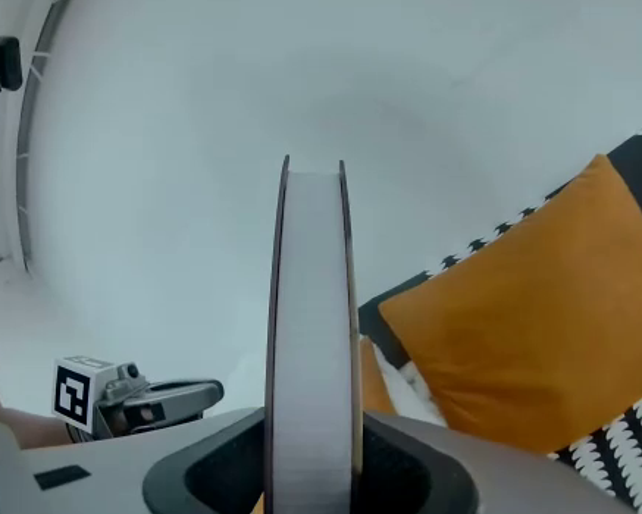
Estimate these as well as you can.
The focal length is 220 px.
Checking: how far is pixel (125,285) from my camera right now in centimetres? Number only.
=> 81.0
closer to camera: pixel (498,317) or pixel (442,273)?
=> pixel (498,317)
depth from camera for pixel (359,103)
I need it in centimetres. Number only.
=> 42.4
